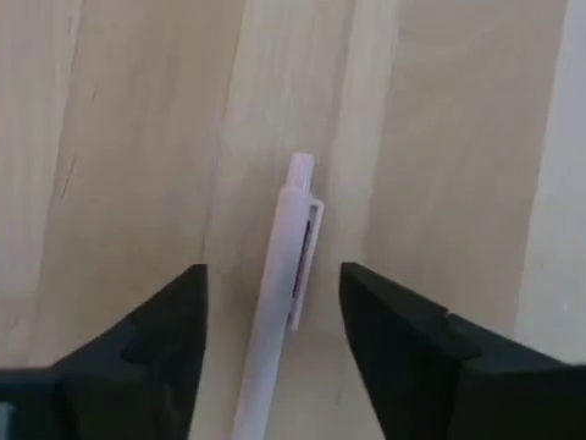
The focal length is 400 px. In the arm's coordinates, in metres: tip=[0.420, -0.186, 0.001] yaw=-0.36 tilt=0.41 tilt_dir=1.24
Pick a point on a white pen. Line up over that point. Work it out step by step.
White pen: at (298, 208)
Going straight down, the gripper lands at: (273, 286)
Gap right in the picture ≈ 0.007 m
Gap up in the picture ≈ 0.023 m
Picture right, in the arm's axes = (cos(yaw), sin(yaw)) = (cos(-0.36), sin(-0.36)) = (0.936, -0.352)
Picture up, in the arm's axes = (-sin(yaw), cos(yaw)) = (0.352, 0.936)
Move = gap right * picture right + gap up * picture up = 0.007 * (0.936, -0.352) + 0.023 * (0.352, 0.936) = (0.015, 0.019) m
Goal = tip + move = (0.420, -0.186) + (0.015, 0.019) = (0.435, -0.167) m
Length of the move = sqrt(0.015^2 + 0.019^2) = 0.024 m
Lined up before moving (within 0.02 m)? 0.024 >= 0.02, so no
